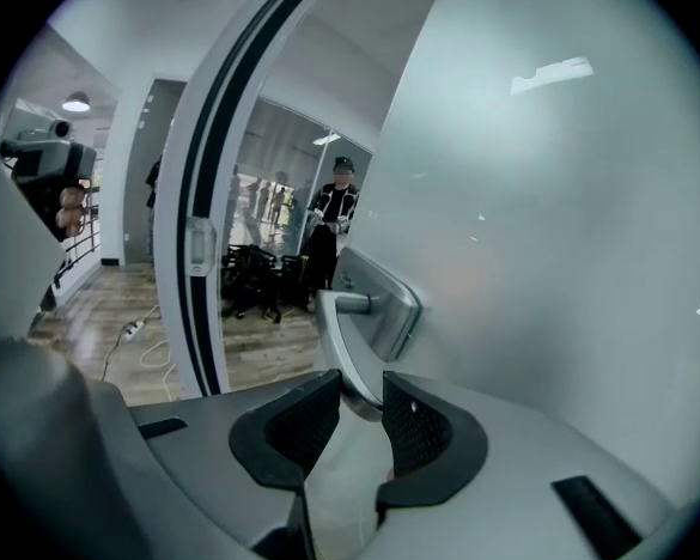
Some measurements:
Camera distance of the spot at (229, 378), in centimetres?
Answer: 92.4
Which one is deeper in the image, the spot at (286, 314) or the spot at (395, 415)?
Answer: spot at (286, 314)
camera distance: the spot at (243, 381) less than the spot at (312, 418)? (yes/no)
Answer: no
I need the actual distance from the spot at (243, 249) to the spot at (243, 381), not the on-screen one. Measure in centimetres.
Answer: 137.5
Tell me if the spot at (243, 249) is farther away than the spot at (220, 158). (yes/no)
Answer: yes
